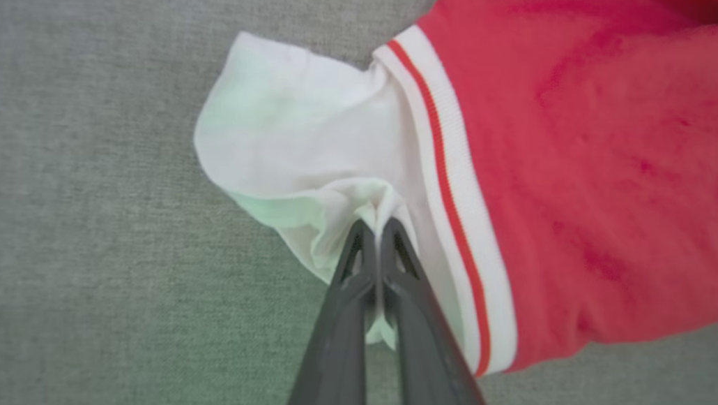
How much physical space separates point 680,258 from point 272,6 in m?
0.17

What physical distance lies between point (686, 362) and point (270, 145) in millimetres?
178

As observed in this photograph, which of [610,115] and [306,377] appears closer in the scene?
[306,377]

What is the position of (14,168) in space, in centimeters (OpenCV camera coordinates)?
(-10.1, -1.0, 10.1)

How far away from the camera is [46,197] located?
10.2 centimetres

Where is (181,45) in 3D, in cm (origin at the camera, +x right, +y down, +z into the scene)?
(-5.6, -5.0, 10.6)

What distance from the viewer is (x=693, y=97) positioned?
120mm

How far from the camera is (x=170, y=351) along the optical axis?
0.11 metres

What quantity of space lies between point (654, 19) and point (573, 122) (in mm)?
60

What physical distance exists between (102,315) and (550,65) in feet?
0.55

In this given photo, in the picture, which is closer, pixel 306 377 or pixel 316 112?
pixel 306 377

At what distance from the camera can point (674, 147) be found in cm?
12.1

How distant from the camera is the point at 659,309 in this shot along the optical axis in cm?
11.7

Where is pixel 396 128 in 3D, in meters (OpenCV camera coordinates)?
(0.012, -0.025, 0.111)

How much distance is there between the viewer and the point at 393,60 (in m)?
0.11

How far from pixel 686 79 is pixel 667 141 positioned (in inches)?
1.01

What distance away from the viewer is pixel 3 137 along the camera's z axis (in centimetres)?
10.1

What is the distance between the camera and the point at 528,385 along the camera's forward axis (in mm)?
120

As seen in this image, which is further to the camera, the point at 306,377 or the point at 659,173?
the point at 659,173

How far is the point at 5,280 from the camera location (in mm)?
101

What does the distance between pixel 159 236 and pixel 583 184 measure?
0.14 m
